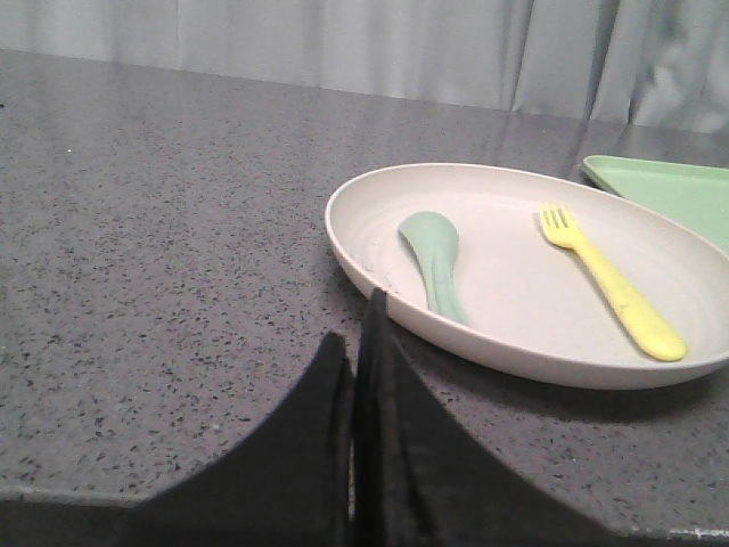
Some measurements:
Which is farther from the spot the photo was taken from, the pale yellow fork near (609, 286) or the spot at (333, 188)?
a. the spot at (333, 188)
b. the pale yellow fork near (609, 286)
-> a
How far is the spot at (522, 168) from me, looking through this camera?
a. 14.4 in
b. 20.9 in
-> b
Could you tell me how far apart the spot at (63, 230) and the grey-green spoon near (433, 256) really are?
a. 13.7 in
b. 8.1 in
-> b
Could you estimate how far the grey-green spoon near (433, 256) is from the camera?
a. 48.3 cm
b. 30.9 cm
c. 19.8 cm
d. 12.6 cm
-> b
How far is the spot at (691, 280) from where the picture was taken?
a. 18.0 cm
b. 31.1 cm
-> b
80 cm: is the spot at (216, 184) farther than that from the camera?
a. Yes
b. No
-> b
